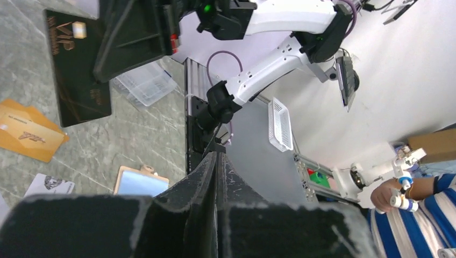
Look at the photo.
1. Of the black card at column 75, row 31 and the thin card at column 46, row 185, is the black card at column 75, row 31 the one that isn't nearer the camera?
No.
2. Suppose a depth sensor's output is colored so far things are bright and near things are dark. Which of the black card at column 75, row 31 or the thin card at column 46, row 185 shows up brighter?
The thin card.
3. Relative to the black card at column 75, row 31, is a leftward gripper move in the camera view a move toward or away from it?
Toward.
